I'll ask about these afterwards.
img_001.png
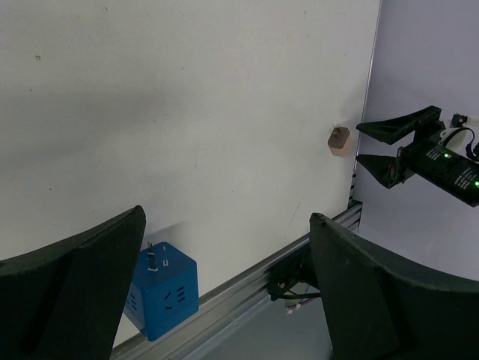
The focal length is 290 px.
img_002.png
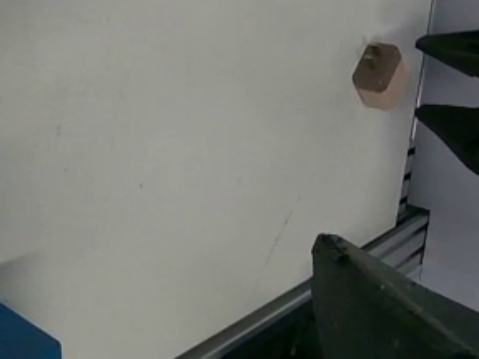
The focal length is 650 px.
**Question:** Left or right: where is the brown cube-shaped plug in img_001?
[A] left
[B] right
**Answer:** B

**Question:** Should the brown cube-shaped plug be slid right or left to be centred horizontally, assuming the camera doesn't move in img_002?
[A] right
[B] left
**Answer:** B

